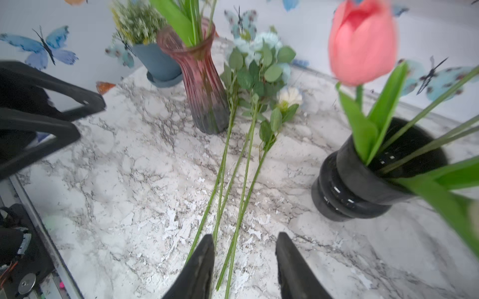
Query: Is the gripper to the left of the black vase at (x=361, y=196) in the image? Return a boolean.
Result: True
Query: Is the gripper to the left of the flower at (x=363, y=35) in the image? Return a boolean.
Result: True
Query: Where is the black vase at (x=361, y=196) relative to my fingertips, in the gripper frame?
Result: 0.150 meters right, 0.056 meters down and 0.101 meters forward
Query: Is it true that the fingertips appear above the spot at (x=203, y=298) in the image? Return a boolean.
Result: True
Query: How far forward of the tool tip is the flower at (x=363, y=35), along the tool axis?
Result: Approx. 0.038 meters
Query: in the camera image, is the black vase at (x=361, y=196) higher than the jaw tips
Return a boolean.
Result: True
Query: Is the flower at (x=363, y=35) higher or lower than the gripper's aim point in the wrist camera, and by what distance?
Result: 0.098 meters up
